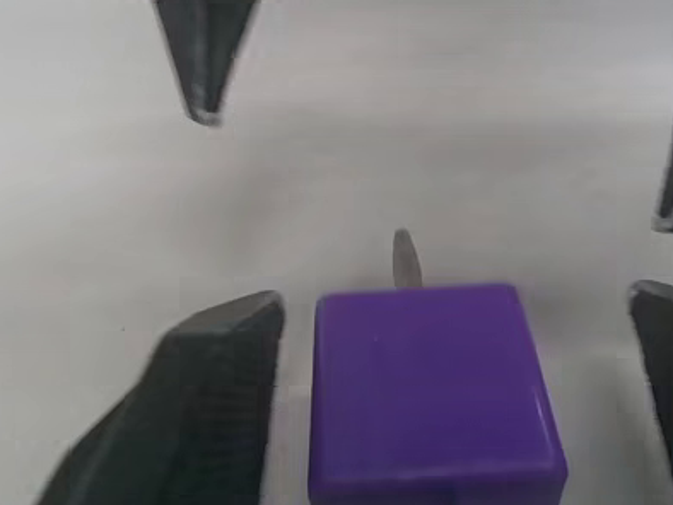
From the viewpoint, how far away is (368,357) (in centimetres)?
8.4

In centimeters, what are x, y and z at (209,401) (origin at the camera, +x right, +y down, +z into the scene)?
(-1.3, 1.5, 6.9)

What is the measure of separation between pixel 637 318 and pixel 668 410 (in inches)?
0.49

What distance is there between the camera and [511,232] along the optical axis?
0.127 m

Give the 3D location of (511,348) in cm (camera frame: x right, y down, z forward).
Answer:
(2.3, 1.3, 8.7)

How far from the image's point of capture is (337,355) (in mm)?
82

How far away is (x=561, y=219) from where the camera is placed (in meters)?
0.127

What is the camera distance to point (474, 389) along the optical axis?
0.083 m

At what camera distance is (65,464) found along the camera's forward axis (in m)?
0.065

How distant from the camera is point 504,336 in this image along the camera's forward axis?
0.291 ft

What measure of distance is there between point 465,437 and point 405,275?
0.041 metres

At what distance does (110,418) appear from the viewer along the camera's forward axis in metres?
0.067

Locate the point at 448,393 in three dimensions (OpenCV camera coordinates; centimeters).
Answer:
(1.4, 1.8, 8.3)

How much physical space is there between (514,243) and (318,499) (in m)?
0.066

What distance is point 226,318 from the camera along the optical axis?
3.00 inches
